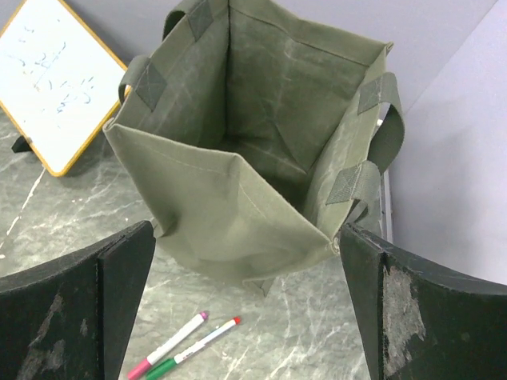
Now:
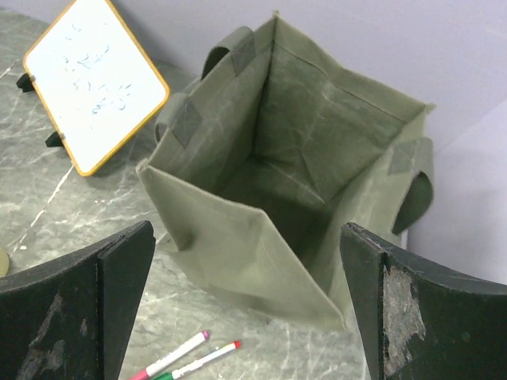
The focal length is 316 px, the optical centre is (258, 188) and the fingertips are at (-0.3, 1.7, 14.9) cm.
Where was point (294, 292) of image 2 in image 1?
[280, 232]
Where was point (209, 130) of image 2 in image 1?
[176, 95]
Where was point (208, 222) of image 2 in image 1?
[186, 184]
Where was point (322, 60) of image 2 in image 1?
[279, 16]
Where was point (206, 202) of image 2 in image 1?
[180, 157]
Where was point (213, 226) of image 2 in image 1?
[192, 187]
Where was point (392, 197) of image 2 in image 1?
[364, 130]
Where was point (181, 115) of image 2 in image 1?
[143, 76]
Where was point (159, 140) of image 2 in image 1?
[123, 100]
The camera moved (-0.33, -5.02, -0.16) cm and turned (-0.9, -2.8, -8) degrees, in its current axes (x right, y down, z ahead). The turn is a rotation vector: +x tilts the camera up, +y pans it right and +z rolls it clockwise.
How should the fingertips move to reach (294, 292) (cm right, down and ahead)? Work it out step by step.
In image 1: (280, 232)
Lens distortion: small
Without the rotation = (280, 232) rotated by (0.9, 2.8, 8) degrees = (289, 231)
Parallax in y = 231 - 292 = -61 px
Pixels from centre = 231 - 188 = 43 px
Depth = (focal length × move down - pixels from centre × move ahead) / parallax = (316 × (-5.02) - 43 × (-0.16)) / (-61) = (-1586.32 - (-6.88)) / (-61) = -1579.44 / (-61) = 25.9 cm
Right of the camera = (x - centre x) × depth / focal length = (294 - 258) × 25.9 / 316 = 3.0 cm
Down from the camera = (y - centre y) × depth / focal length = (292 - 188) × 25.9 / 316 = 8.5 cm
Offset = (right, down, depth) - fingertips = (3.0, 8.5, 25.9) - (-0.3, 1.7, 14.9) = (3.3, 6.8, 11.0) cm
Between the fingers? no
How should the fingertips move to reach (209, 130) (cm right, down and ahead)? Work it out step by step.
In image 1: (176, 95)
Lens distortion: small
Without the rotation = (176, 95) rotated by (0.9, 2.8, 8) degrees = (206, 81)
Parallax in y = 81 - 130 = -49 px
Pixels from centre = 81 - 188 = -107 px
Depth = (focal length × move down - pixels from centre × move ahead) / parallax = (316 × (-5.02) - (-107) × (-0.16)) / (-49) = (-1586.32 - 17.12) / (-49) = -1603.44 / (-49) = 32.7 cm
Right of the camera ≈ -5.1 cm
Down from the camera ≈ -6.2 cm
Offset = (right, down, depth) - fingertips = (-5.1, -6.2, 32.7) - (-0.3, 1.7, 14.9) = (-4.8, -7.9, 17.8) cm
Between the fingers? no
